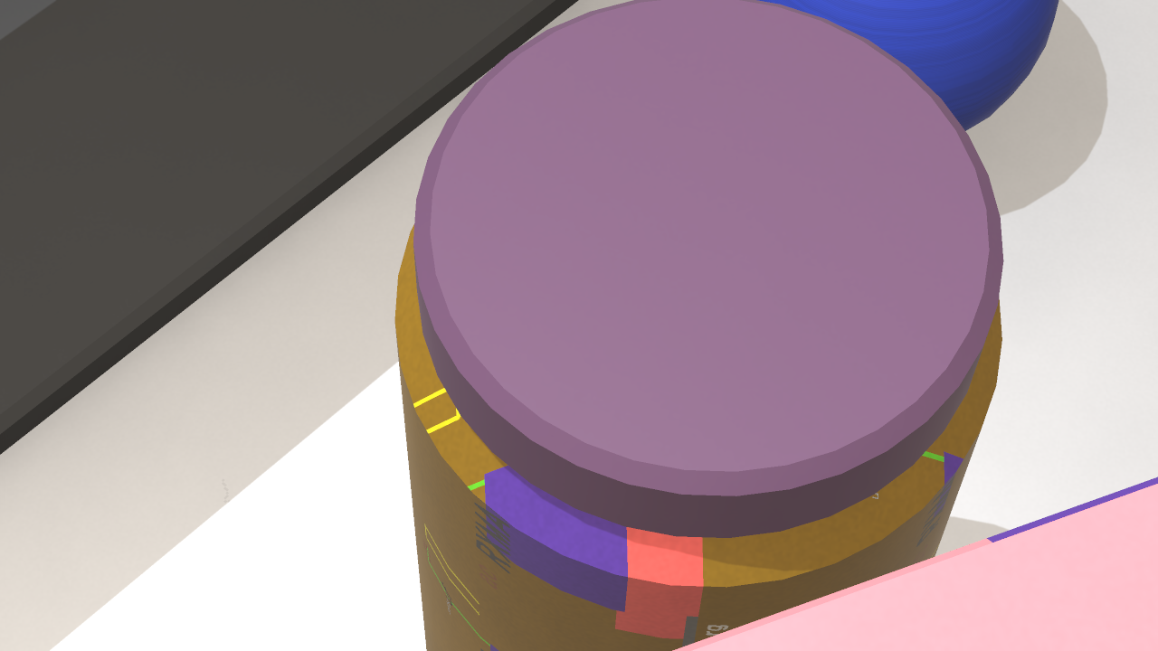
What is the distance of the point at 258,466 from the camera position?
42.5cm

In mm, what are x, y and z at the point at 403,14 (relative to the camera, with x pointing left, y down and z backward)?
(34, -61, -462)

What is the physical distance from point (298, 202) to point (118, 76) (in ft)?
0.146

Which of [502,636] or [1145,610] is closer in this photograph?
[1145,610]

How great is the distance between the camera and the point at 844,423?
26.3 cm

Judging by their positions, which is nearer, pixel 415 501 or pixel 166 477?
pixel 415 501

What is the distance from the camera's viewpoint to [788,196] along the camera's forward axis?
0.277 m

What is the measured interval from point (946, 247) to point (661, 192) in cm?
3.4

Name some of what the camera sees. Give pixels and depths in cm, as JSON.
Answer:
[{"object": "jar", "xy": [688, 328], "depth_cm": 26.8}]

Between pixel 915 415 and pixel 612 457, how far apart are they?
3.4cm

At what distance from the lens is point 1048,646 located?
0.181 m

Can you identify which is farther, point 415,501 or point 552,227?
point 415,501

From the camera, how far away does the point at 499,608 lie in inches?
11.93

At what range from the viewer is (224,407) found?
1.412 feet

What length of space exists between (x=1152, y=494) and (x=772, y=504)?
80 mm

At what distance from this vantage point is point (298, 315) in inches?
17.33

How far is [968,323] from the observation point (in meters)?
0.269

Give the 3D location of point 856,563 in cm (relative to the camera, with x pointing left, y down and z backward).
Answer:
(-3.3, 2.8, -28.0)
